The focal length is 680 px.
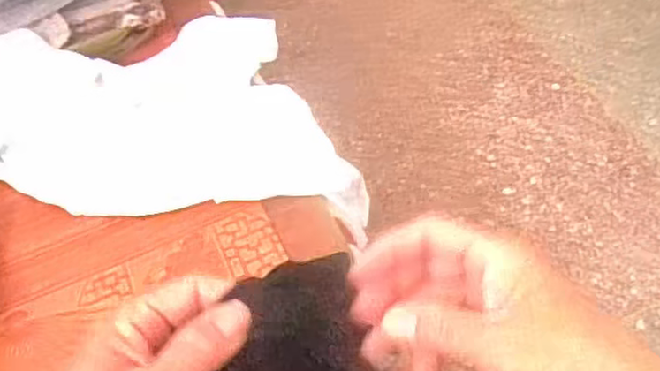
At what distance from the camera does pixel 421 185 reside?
46.02 inches

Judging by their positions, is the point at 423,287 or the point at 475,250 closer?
the point at 475,250

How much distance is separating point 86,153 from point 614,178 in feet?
2.742

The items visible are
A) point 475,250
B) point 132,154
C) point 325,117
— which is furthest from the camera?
point 325,117

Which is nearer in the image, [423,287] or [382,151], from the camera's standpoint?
[423,287]

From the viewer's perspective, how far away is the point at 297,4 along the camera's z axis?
146.3cm

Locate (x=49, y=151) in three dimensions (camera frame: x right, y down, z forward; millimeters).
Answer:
(-291, -35, 701)

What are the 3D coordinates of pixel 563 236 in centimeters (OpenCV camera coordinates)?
(36.8, 8.0, 108.4)

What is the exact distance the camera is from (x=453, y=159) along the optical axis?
47.00 inches

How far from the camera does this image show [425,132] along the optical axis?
123.3 centimetres

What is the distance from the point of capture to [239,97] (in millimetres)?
741

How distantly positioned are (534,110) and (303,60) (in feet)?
1.501

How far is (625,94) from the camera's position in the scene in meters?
1.207

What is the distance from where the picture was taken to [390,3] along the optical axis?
142.0 cm

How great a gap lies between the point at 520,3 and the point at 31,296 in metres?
1.082

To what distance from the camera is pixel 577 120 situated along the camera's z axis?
1.197 meters

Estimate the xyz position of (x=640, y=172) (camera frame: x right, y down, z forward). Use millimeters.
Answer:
(507, -21, 1127)

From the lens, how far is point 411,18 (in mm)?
1383

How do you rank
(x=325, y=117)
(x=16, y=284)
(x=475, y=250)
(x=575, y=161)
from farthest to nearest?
1. (x=325, y=117)
2. (x=575, y=161)
3. (x=16, y=284)
4. (x=475, y=250)

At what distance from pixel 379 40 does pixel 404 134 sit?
0.798 feet

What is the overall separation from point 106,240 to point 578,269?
2.336 ft

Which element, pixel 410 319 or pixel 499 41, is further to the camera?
pixel 499 41

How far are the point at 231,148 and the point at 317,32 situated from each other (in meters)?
0.762
